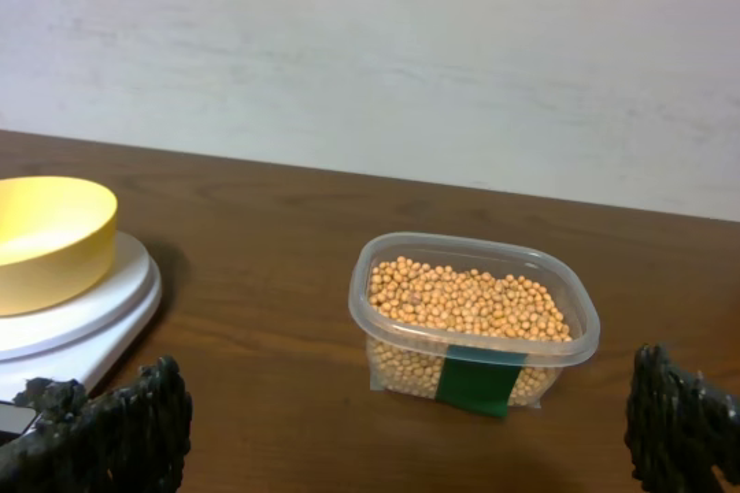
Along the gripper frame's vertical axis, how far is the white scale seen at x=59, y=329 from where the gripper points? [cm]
down: 8.9 cm
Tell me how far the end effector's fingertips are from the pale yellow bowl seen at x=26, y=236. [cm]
35.4 cm
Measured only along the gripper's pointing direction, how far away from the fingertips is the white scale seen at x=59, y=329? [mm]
151 mm
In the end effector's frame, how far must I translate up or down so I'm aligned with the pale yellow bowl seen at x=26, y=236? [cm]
down: 5.6 cm
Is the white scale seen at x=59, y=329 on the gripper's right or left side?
left
